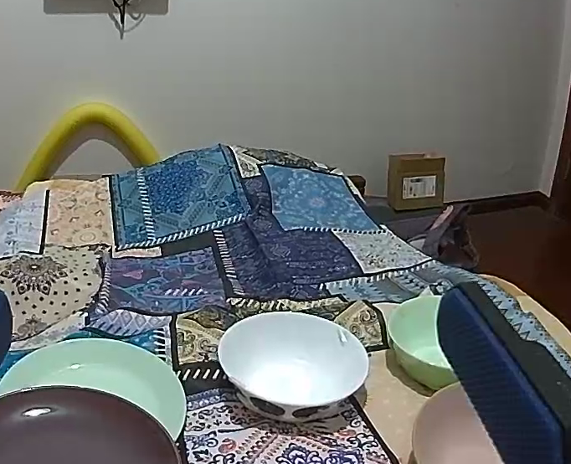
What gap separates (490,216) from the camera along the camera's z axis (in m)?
2.35

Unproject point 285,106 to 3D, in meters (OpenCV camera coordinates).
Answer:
(0.001, -0.443, 1.793)

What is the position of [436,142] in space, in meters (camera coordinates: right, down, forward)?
(0.641, -0.357, 2.084)

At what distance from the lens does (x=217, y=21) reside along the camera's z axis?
1.58m

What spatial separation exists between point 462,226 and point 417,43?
0.71 metres

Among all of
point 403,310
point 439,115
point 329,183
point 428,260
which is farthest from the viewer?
point 439,115

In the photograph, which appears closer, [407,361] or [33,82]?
[407,361]

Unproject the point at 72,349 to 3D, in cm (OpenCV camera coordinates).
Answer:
(-21.7, 13.0, 49.8)

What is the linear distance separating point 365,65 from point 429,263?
1224 millimetres

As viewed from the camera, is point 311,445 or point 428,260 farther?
point 428,260

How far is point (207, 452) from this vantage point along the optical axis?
404 mm

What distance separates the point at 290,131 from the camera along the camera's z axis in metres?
1.84

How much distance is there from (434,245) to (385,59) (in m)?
0.71

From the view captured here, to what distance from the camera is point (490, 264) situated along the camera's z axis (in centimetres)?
198.3

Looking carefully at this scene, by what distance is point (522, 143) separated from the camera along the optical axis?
7.445ft

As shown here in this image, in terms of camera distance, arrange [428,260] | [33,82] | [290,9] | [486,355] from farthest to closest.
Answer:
[290,9], [33,82], [428,260], [486,355]

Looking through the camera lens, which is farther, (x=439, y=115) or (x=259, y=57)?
(x=439, y=115)

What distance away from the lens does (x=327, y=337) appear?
531 millimetres

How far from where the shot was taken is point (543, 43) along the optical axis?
206.2cm

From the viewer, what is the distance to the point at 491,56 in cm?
198.8

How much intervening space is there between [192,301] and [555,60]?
7.344 ft

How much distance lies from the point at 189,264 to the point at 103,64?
1.01 meters

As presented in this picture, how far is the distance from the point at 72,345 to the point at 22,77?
1.29 m
